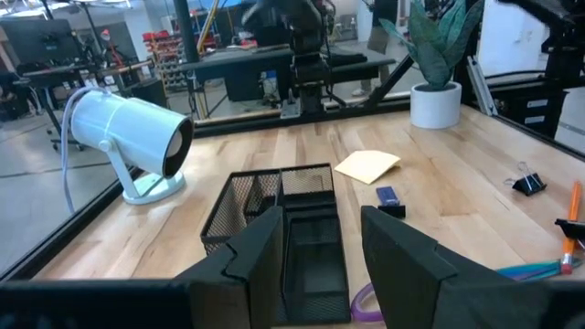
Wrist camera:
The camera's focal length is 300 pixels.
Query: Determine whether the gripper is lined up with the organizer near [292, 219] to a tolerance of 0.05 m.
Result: no
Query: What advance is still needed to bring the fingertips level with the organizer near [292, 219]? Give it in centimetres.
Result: 21.7
